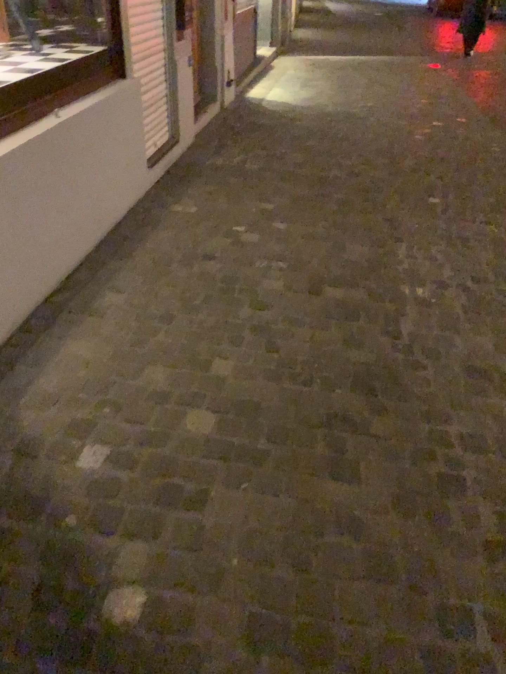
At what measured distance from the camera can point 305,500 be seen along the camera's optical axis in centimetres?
157

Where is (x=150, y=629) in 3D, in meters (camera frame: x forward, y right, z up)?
(1.24, -0.23, -0.67)

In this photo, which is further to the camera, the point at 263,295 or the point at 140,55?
the point at 140,55

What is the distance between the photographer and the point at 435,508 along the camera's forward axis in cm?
158

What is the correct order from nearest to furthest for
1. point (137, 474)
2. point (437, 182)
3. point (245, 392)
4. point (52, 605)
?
point (52, 605) → point (137, 474) → point (245, 392) → point (437, 182)

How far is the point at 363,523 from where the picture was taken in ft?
4.98

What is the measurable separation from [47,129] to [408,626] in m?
2.18

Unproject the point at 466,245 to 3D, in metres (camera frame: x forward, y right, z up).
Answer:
(3.21, 1.24, 0.49)

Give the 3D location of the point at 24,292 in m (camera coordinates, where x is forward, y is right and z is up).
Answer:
(2.22, -0.91, 0.15)

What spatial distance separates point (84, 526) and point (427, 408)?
1.20 meters

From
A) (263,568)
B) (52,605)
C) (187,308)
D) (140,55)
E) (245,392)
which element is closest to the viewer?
(52,605)

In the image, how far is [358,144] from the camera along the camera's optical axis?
16.3 feet

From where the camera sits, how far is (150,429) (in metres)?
1.77

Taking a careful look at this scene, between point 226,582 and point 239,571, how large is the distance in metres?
0.04

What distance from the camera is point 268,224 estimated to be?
3.27m

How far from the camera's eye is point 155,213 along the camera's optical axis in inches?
130

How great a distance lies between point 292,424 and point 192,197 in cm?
215

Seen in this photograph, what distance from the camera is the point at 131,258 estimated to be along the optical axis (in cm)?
278

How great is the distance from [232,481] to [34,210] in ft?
4.52

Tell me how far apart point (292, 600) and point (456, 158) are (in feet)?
14.2

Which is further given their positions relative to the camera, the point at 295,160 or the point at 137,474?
the point at 295,160

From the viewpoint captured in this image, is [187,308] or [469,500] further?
[187,308]

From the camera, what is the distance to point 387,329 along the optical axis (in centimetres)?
239
